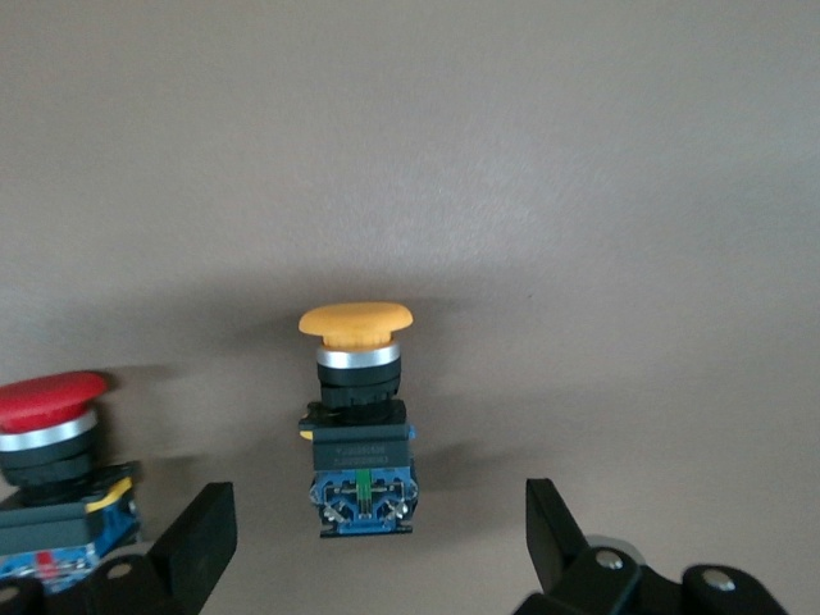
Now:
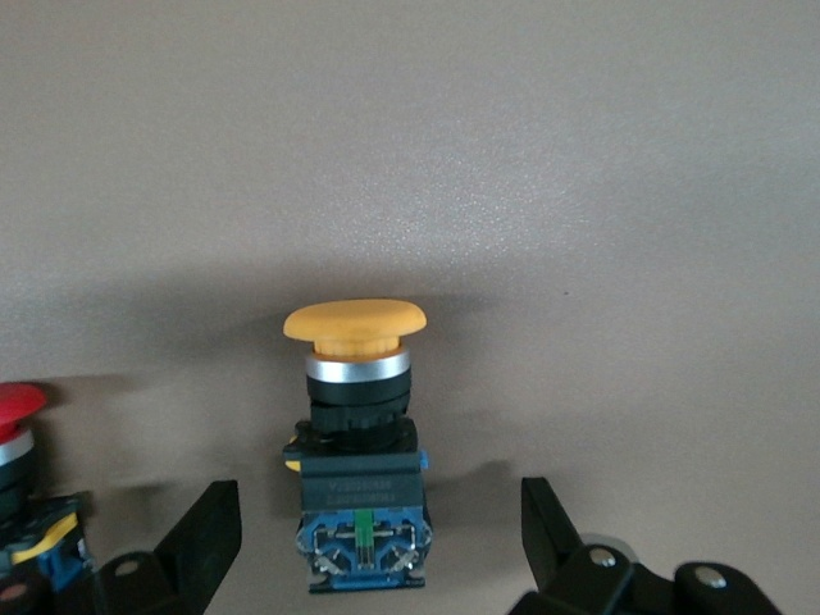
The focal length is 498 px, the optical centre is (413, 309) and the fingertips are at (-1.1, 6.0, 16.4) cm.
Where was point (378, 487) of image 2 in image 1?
[374, 452]
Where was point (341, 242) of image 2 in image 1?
[344, 256]
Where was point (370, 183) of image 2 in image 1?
[368, 207]
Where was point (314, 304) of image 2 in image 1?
[322, 306]
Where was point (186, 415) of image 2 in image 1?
[218, 398]
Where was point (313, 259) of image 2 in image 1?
[321, 269]
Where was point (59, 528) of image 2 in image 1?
[119, 487]
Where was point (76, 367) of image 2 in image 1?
[127, 358]
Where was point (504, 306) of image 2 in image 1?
[478, 308]
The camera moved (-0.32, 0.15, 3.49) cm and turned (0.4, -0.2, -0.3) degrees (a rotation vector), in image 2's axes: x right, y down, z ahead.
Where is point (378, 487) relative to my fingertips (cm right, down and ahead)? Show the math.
Match in image 1: (374, 452)
Lens distortion: small
Corrected for the turn = (374, 452) rotated by (-0.4, 0.2, 0.3) degrees = (375, 456)
Parallax in y = 456 - 487 = -31 px
Pixels from centre = 456 - 309 = 147 px
Depth = (focal length * move down - pixels from centre * move ahead) / parallax = (498 * 0.15 - 147 * 3.49) / (-31) = (74.7 - 513.03) / (-31) = -438.33 / (-31) = 14.1 cm
Right of the camera = (x - centre x) * depth / focal length = (378 - 413) * 14.1 / 498 = -1.0 cm
Down from the camera = (y - centre y) * depth / focal length = (487 - 309) * 14.1 / 498 = 5.0 cm
From the fingertips = (right, down, depth) - fingertips = (-1.0, 5.0, 14.1) - (-1.1, 6.0, 16.4) = (0.1, -1.0, -2.3) cm
Between the fingers? maybe
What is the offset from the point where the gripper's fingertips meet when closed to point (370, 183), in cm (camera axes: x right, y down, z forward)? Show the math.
Match in image 1: (368, 207)
Lens distortion: small
Corrected for the turn = (368, 207) rotated by (-0.4, 0.2, 0.3) degrees = (370, 210)
Parallax in y = 210 - 183 = 27 px
Pixels from centre = 210 - 309 = -99 px
Depth = (focal length * move down - pixels from centre * move ahead) / parallax = (498 * 0.15 - (-99) * 3.49) / 27 = (74.7 - (-345.51)) / 27 = 420.21 / 27 = 15.6 cm
Right of the camera = (x - centre x) * depth / focal length = (370 - 413) * 15.6 / 498 = -1.3 cm
Down from the camera = (y - centre y) * depth / focal length = (183 - 309) * 15.6 / 498 = -3.9 cm
From the fingertips = (right, down, depth) - fingertips = (-1.3, -3.9, 15.6) - (-1.1, 6.0, 16.4) = (-0.2, -9.9, -0.8) cm
Between the fingers? no
